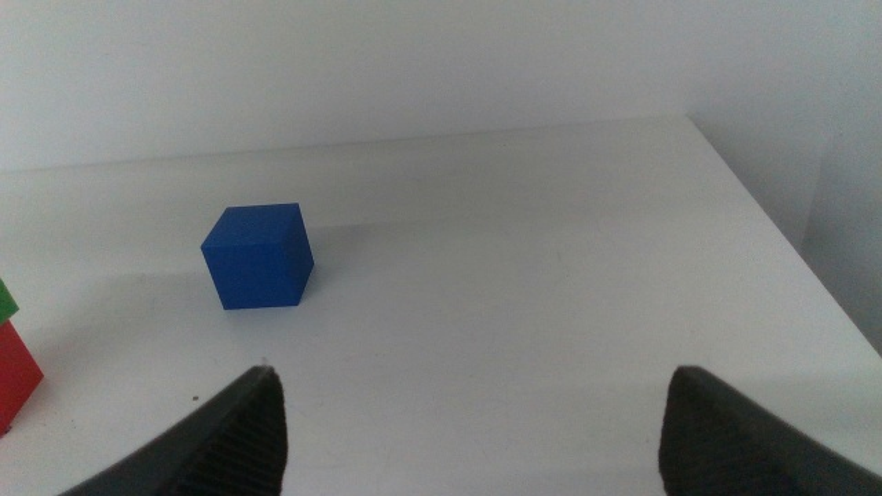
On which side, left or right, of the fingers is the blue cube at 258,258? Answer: Looks like left.
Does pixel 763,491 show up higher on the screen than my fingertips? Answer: No.
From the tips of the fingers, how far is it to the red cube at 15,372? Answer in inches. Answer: My estimate: 13.5 in.
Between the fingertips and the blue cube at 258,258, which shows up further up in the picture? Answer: In the picture, the blue cube at 258,258 appears further up.
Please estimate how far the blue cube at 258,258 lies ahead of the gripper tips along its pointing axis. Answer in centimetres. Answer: 26.7 cm in the pointing direction.
